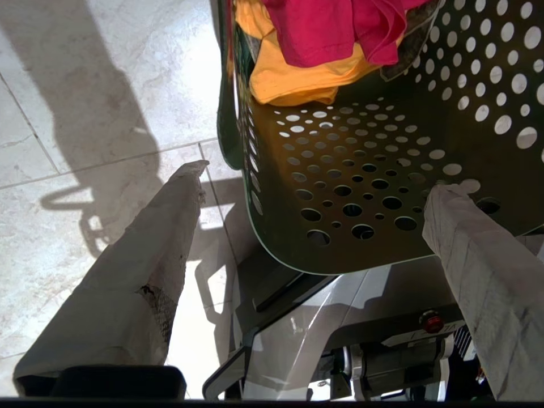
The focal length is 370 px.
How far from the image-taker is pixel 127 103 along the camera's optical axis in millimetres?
518

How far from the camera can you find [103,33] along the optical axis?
18.33 inches

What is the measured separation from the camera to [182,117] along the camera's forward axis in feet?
1.778

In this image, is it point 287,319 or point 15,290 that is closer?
point 287,319

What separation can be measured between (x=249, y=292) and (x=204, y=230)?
0.171 m

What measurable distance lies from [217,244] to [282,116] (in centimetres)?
32.2

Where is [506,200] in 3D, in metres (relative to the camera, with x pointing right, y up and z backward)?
(0.200, 0.003, -0.307)

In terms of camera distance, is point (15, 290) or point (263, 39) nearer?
point (263, 39)

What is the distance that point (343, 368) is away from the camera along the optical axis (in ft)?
1.926

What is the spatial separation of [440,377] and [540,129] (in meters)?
0.465

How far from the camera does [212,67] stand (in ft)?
1.683

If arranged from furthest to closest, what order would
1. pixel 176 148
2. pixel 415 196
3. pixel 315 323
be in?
1. pixel 176 148
2. pixel 315 323
3. pixel 415 196

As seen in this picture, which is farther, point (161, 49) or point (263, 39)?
point (161, 49)

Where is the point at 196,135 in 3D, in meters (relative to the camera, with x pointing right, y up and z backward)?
(-0.114, 0.104, -0.560)

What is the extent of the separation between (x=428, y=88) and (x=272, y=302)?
31.9cm

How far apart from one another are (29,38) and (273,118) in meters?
0.315

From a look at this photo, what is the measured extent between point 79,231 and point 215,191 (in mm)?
237

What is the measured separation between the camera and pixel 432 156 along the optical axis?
369mm

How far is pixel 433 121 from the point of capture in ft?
1.324

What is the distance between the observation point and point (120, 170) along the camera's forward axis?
0.571 m

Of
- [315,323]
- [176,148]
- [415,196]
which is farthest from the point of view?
[176,148]

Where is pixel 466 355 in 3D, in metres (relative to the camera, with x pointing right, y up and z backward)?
(0.337, -0.263, -0.623)

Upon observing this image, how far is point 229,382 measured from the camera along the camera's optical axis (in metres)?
0.510
